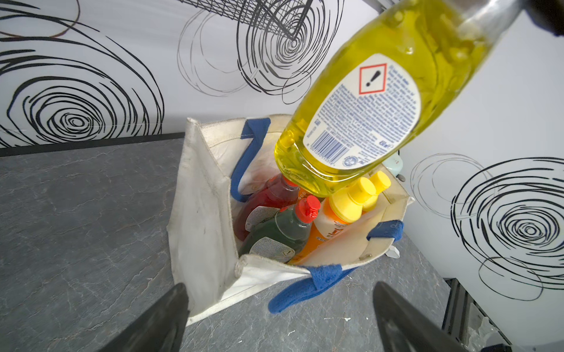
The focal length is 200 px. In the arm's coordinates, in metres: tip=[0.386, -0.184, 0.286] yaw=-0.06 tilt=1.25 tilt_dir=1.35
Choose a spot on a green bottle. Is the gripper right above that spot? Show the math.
Green bottle: pixel (277, 238)
Spot straight below the gripper: (194, 343)
Error right in the picture ≈ 0.067 m
Error up in the picture ≈ 0.105 m
Picture right, in the arm's axes = (cos(yaw), sin(yaw)) = (cos(-0.06), sin(-0.06)) = (0.998, -0.060)
Picture up, in the arm's axes = (-sin(yaw), cos(yaw)) = (0.060, 0.998)
Move = error right × picture right + error up × picture up = 0.067 × (0.998, -0.060) + 0.105 × (0.060, 0.998) = (0.073, 0.101) m
New position = tip + move = (0.386, -0.184) + (0.073, 0.101) = (0.459, -0.083) m
Length of the move = √(0.073² + 0.101²) = 0.125 m
Lined up (within 0.02 m)? 0.125 ≥ 0.02, so no
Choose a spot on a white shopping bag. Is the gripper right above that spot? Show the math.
White shopping bag: pixel (222, 277)
Spot straight below the gripper: (194, 343)
Error right in the picture ≈ -0.014 m (as if seen from straight overhead; perspective puts the point's pixel right of the landing spot)
Error up in the picture ≈ 0.026 m
Picture right, in the arm's axes = (cos(yaw), sin(yaw)) = (cos(-0.06), sin(-0.06)) = (0.998, -0.060)
Picture up, in the arm's axes = (-sin(yaw), cos(yaw)) = (0.060, 0.998)
Move = error right × picture right + error up × picture up = -0.014 × (0.998, -0.060) + 0.026 × (0.060, 0.998) = (-0.012, 0.027) m
New position = tip + move = (0.386, -0.184) + (-0.012, 0.027) = (0.374, -0.157) m
Length of the move = √((-0.012)² + 0.027²) = 0.030 m
Lined up (within 0.02 m)? 0.030 ≥ 0.02, so no
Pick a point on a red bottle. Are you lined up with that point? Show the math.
Red bottle: pixel (279, 192)
Spot straight below the gripper: (194, 343)
Error right in the picture ≈ 0.055 m
Error up in the picture ≈ 0.160 m
Picture right, in the arm's axes = (cos(yaw), sin(yaw)) = (cos(-0.06), sin(-0.06)) = (0.998, -0.060)
Picture up, in the arm's axes = (-sin(yaw), cos(yaw)) = (0.060, 0.998)
Move = error right × picture right + error up × picture up = 0.055 × (0.998, -0.060) + 0.160 × (0.060, 0.998) = (0.064, 0.156) m
New position = tip + move = (0.386, -0.184) + (0.064, 0.156) = (0.450, -0.028) m
Length of the move = √(0.064² + 0.156²) = 0.169 m
Lined up (within 0.02 m)? 0.169 ≥ 0.02, so no
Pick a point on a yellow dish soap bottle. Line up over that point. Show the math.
Yellow dish soap bottle: pixel (398, 72)
Spot straight below the gripper: (194, 343)
Error right in the picture ≈ 0.043 m
Error up in the picture ≈ 0.103 m
Picture right, in the arm's axes = (cos(yaw), sin(yaw)) = (cos(-0.06), sin(-0.06)) = (0.998, -0.060)
Picture up, in the arm's axes = (-sin(yaw), cos(yaw)) = (0.060, 0.998)
Move = error right × picture right + error up × picture up = 0.043 × (0.998, -0.060) + 0.103 × (0.060, 0.998) = (0.049, 0.100) m
New position = tip + move = (0.386, -0.184) + (0.049, 0.100) = (0.435, -0.084) m
Length of the move = √(0.049² + 0.100²) = 0.111 m
Already lined up (within 0.02 m)? 0.111 ≥ 0.02, so no
